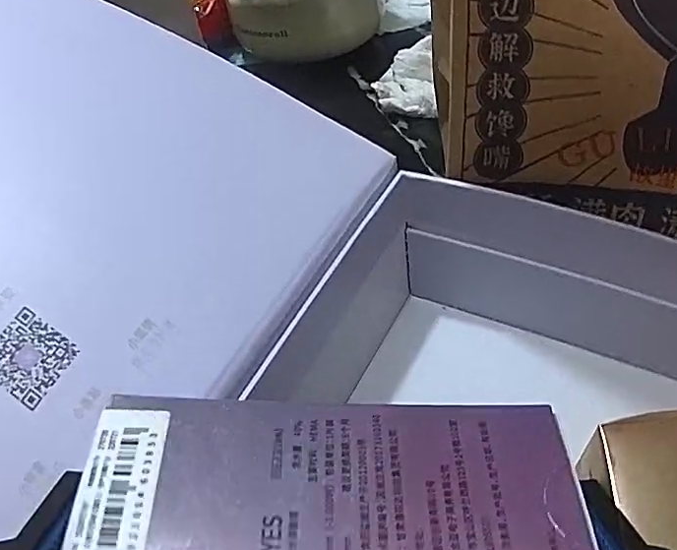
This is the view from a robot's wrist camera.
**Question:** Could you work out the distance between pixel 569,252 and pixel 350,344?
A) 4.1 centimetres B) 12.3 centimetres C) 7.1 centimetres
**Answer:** C

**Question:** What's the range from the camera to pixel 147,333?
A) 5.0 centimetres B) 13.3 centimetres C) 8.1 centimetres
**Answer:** B

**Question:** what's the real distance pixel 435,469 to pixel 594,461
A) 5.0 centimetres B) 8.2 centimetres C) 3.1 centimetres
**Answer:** A

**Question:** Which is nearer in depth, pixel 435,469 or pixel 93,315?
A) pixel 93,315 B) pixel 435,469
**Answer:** B

